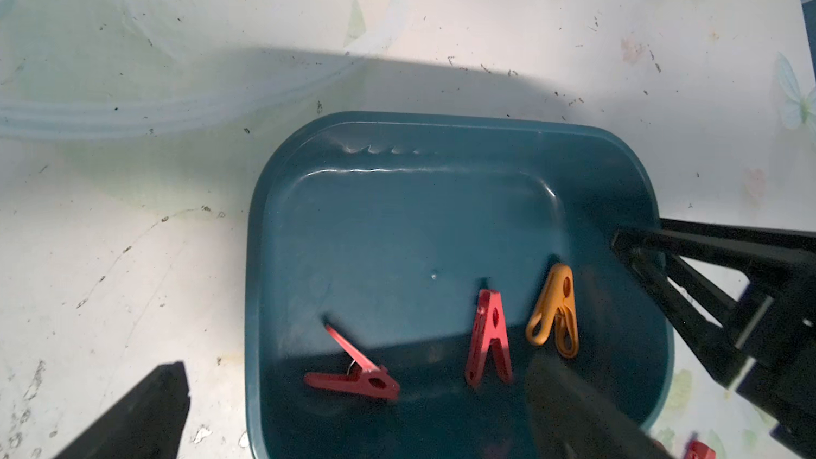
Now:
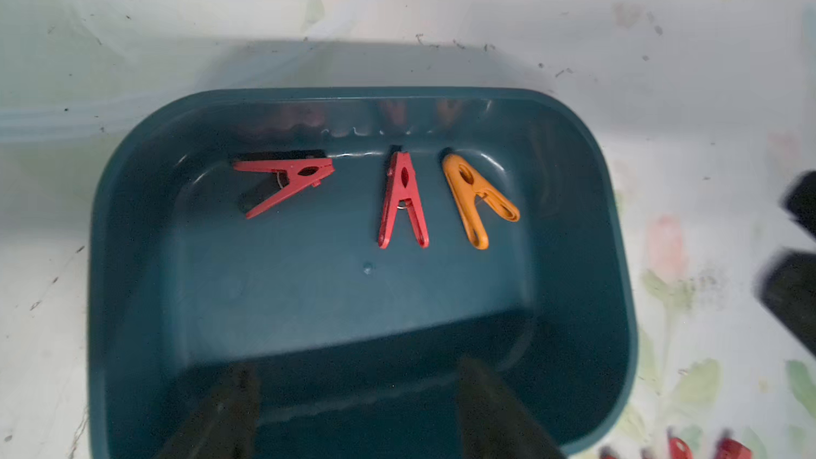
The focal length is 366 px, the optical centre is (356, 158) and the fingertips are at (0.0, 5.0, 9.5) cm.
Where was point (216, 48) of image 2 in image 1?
[263, 56]
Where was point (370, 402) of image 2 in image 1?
[433, 396]
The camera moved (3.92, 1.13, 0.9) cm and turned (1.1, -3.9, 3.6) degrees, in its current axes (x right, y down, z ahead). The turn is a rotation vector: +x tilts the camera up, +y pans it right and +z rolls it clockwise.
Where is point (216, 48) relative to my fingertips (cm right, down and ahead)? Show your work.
Match in image 1: (263, 56)
Lens distortion: small
Without the rotation = (263, 56) rotated by (-1.1, 3.9, -3.6) degrees = (284, 70)
Shift in x = 284 - 216 = 68 px
Pixels from centre = 284 - 356 = -72 px
Depth = (focal length × move right - pixels from centre × move ahead) / shift = (366 × 3.92 - (-72) × 0.9) / 68 = (1434.72 - (-64.8)) / 68 = 1499.52 / 68 = 22.1 cm
Right of the camera ≈ -8.5 cm
Down from the camera ≈ -6.3 cm
From the fingertips = (right, down, depth) - fingertips = (-8.5, -6.3, 22.1) - (0.0, 5.0, 9.5) = (-8.5, -11.3, 12.6) cm
Between the fingers? no
